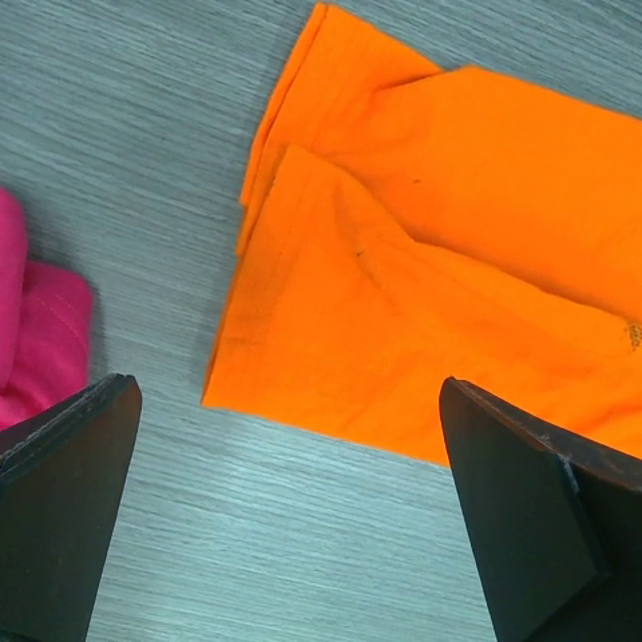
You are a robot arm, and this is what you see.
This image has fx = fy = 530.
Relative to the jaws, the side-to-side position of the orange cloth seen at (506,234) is 10.2 cm right.
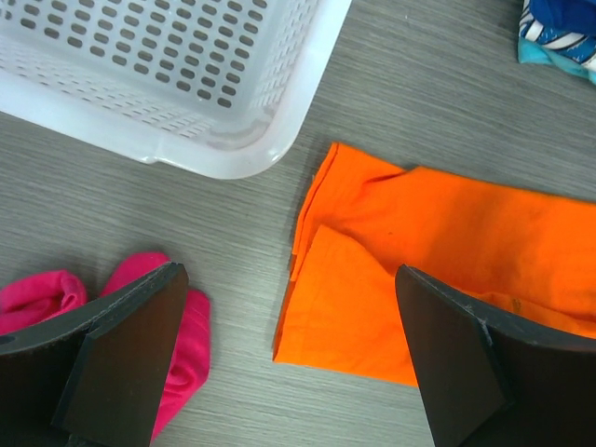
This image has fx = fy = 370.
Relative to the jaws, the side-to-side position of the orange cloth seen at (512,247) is 18.7 cm right.
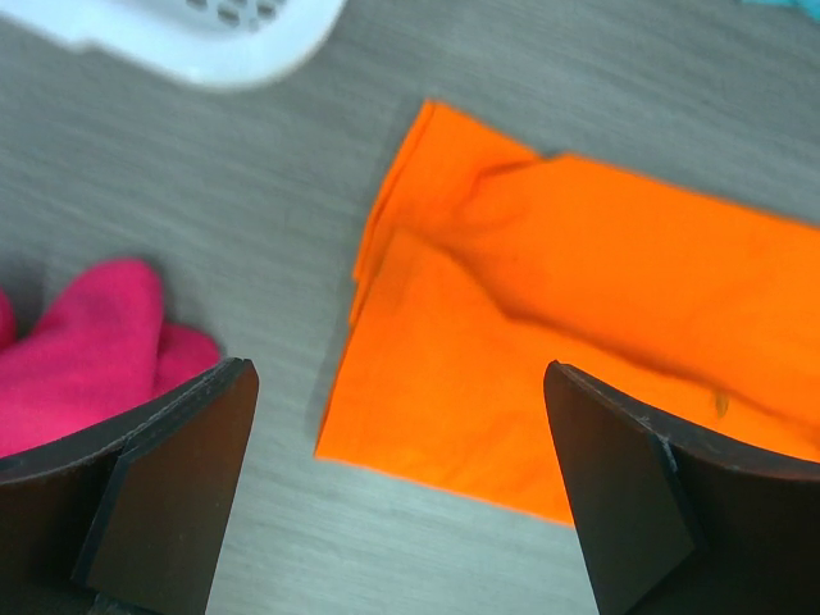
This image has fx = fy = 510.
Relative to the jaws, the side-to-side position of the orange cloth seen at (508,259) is 5.1 cm right.
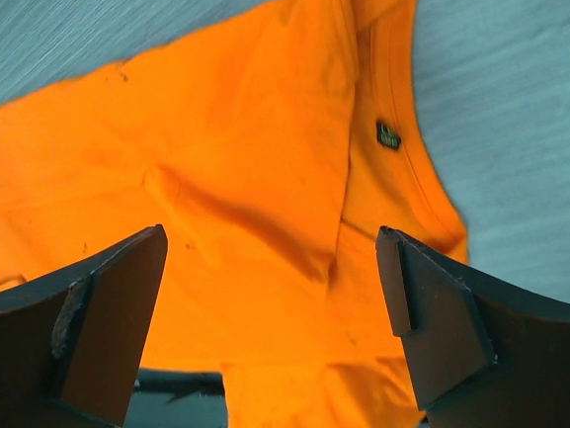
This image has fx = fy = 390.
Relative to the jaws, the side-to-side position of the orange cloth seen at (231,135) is 3.2 cm left.
